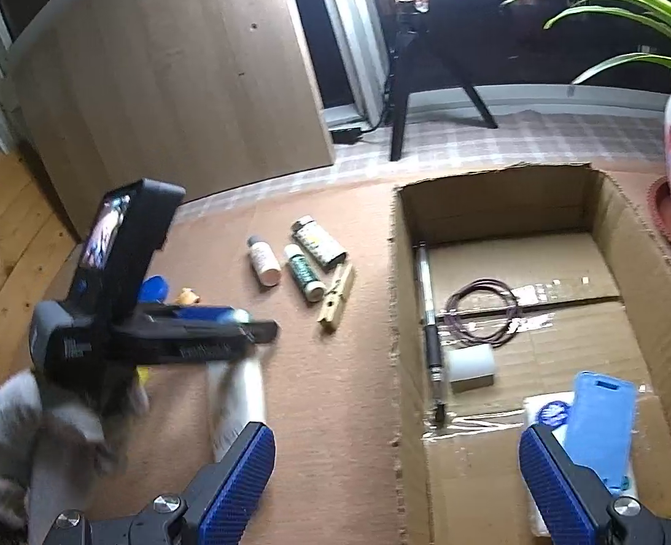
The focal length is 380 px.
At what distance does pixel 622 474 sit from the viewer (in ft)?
0.385

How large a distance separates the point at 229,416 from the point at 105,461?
92mm

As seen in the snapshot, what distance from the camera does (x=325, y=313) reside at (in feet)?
0.933

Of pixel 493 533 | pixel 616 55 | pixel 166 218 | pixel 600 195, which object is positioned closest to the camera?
pixel 493 533

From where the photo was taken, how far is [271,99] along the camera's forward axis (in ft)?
1.412

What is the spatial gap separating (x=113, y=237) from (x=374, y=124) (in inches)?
16.71

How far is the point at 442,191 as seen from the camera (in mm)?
274

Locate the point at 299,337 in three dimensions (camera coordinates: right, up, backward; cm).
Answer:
(-2.9, -5.0, -29.2)

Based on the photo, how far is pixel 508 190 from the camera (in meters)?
0.264

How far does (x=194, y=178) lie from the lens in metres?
0.519

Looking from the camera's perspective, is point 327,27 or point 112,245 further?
point 327,27

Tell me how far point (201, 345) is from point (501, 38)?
53.3 cm

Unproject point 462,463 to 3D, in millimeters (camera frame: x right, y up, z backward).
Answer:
(69, -105, -182)

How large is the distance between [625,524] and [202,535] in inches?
3.60

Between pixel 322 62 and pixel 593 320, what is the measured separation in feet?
1.628

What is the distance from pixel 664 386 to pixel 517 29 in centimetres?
49.3

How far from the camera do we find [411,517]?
0.437ft

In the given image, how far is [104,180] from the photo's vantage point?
0.548 m

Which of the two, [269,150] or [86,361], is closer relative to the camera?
[86,361]

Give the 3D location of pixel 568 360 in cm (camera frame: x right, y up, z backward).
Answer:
(14.6, -5.3, -20.1)

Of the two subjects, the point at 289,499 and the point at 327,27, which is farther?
the point at 327,27

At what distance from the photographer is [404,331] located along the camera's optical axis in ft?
0.670

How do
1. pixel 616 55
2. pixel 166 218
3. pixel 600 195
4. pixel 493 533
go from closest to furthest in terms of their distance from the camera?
1. pixel 493 533
2. pixel 166 218
3. pixel 600 195
4. pixel 616 55
